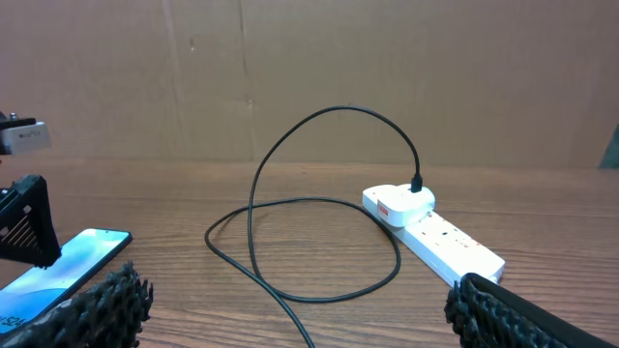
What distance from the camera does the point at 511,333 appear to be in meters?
0.073

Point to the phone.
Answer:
(67, 256)

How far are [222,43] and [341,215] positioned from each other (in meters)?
0.371

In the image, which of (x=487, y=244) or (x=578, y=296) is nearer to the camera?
(x=578, y=296)

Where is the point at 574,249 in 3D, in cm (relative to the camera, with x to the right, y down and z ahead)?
(32.1, 9.3, 37.3)

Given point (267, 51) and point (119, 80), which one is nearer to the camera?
point (267, 51)

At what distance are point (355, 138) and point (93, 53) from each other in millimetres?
528

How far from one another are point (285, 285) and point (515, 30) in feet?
1.717

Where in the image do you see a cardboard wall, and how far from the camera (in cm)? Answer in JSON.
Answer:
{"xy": [309, 67], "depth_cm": 56.0}

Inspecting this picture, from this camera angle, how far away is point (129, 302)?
83 mm

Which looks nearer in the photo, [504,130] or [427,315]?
[427,315]

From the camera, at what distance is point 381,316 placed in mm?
301

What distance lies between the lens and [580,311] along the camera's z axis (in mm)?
295

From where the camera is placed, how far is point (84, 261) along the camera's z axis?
367 millimetres

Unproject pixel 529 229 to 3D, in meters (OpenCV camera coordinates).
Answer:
(0.294, 0.075, 0.410)

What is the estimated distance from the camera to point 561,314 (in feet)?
0.960

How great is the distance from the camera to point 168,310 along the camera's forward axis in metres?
0.313

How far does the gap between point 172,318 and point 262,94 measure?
41.0cm

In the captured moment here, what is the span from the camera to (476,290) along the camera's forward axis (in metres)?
0.086

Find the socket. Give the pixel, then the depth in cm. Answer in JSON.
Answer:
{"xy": [445, 240], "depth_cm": 35.8}
